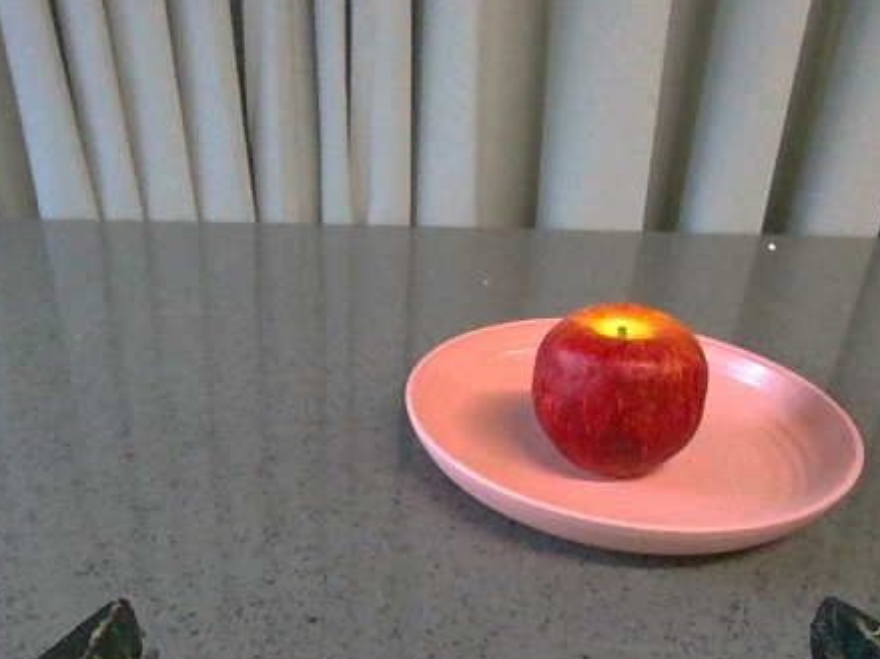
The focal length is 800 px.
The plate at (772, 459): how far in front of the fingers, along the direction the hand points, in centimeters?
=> 22.5 centimeters
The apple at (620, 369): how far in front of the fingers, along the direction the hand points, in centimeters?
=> 20.3 centimeters
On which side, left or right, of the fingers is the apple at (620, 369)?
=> right
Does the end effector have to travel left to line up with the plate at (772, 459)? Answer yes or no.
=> no
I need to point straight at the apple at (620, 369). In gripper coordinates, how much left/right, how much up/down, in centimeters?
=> 8.0 centimeters to the right and 6.0 centimeters down
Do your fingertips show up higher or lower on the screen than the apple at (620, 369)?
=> lower
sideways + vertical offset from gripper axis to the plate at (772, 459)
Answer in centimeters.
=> 16.2 centimeters to the right and 11.5 centimeters down
